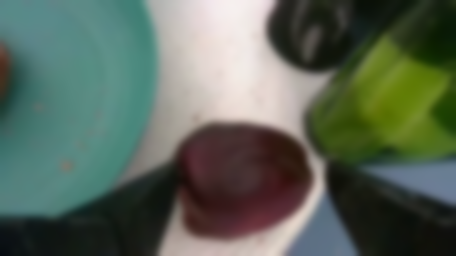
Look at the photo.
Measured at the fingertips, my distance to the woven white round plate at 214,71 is 10 cm.
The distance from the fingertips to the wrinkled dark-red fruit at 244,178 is 1 cm.
